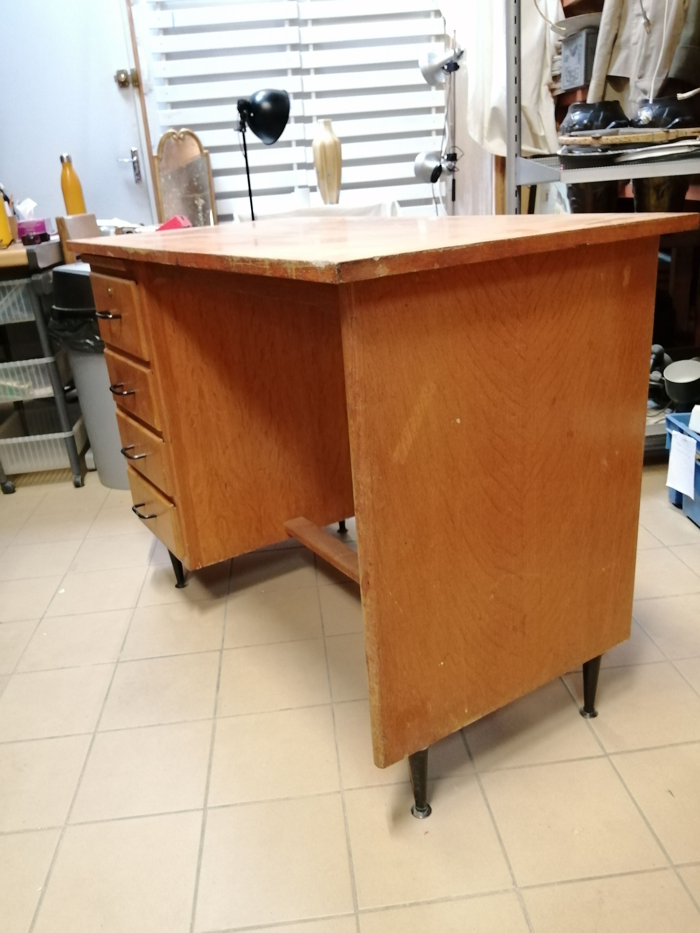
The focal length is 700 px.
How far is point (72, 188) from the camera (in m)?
2.546
